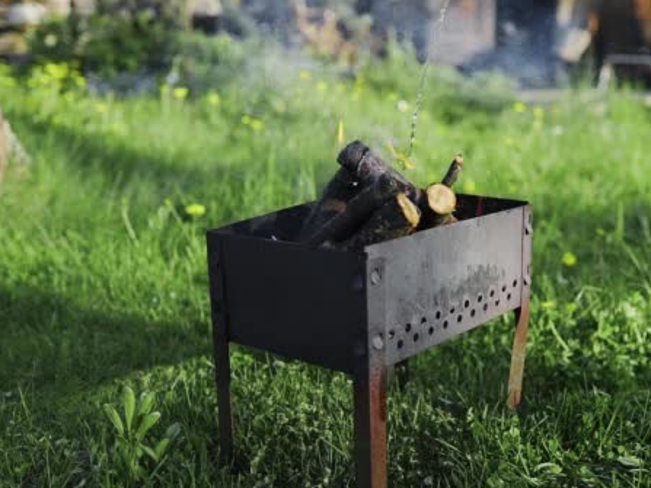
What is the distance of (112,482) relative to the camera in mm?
2372

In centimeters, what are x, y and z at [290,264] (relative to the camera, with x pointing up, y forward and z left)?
(-5, 209, 8)

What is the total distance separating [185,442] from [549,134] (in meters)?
4.33

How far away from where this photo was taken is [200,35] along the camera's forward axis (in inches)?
298

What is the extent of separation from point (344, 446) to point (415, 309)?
62cm

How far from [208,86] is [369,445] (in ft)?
17.0

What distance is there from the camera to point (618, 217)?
4.29m

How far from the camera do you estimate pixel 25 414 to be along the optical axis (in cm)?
279

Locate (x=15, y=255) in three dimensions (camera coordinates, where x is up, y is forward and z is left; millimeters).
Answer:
(-53, 3974, 1400)

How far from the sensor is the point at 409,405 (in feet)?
9.01

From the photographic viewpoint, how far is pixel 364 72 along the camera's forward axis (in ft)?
24.6

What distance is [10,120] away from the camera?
5.59 metres

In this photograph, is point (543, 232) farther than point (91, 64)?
No

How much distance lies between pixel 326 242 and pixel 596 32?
8799mm

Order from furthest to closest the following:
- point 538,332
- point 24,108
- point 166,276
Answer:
point 24,108
point 166,276
point 538,332

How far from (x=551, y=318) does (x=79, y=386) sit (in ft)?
5.57

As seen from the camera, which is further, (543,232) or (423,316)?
(543,232)

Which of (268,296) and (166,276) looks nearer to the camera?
(268,296)

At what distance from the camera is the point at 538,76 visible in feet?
30.7

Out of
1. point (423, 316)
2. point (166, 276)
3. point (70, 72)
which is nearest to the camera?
point (423, 316)

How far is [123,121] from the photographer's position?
5994 mm

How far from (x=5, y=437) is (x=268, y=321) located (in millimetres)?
1002

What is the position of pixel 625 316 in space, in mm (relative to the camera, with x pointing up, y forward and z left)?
(-265, 3088, -1092)
